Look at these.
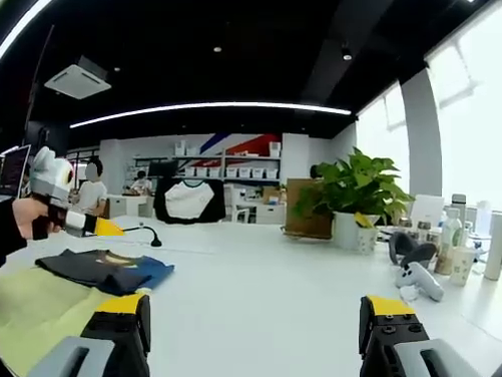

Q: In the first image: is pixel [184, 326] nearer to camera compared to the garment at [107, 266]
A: Yep
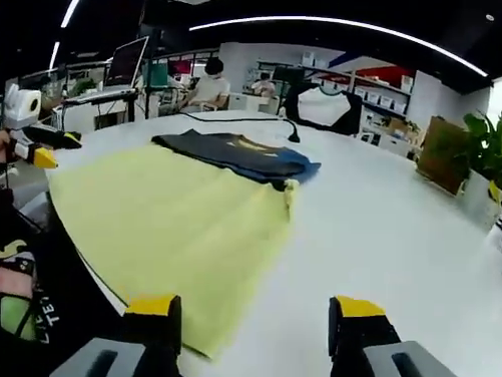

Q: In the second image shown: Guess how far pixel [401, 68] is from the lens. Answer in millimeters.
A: 3424 millimetres
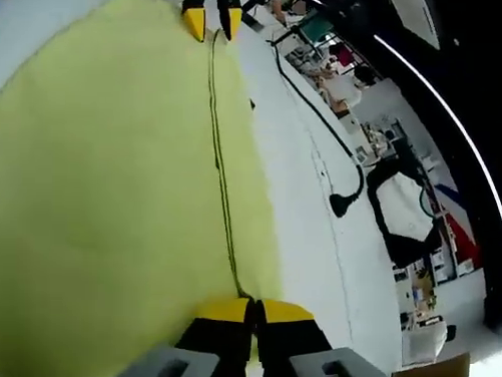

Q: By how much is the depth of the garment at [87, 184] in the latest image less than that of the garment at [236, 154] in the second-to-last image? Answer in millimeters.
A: 337 millimetres
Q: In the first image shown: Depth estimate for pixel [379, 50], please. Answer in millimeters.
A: 1848 millimetres
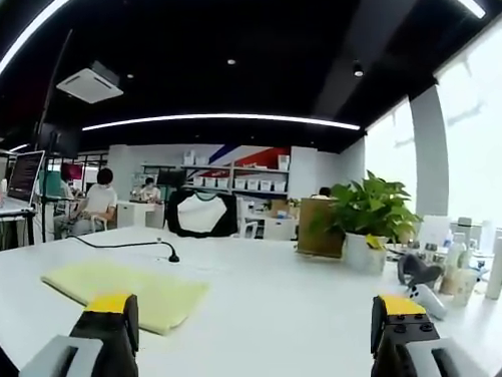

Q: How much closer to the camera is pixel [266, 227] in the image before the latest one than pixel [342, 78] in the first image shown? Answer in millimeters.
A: 2628 millimetres
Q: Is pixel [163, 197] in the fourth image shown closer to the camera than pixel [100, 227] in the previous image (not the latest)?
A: Nope
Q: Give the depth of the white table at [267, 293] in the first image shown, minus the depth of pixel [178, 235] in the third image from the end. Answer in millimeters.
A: 166 millimetres
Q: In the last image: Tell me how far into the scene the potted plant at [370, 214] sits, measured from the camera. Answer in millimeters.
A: 631 millimetres
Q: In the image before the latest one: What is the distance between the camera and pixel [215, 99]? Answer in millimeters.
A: 177 millimetres
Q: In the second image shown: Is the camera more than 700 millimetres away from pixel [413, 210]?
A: Nope
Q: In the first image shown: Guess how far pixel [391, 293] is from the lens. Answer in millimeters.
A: 314 millimetres
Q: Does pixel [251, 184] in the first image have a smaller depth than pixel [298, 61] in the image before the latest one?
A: Nope
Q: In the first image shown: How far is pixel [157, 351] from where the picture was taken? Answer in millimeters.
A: 172 millimetres
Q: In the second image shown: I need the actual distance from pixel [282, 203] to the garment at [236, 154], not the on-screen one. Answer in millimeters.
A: 178 millimetres
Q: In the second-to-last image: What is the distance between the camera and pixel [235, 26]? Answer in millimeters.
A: 219 millimetres
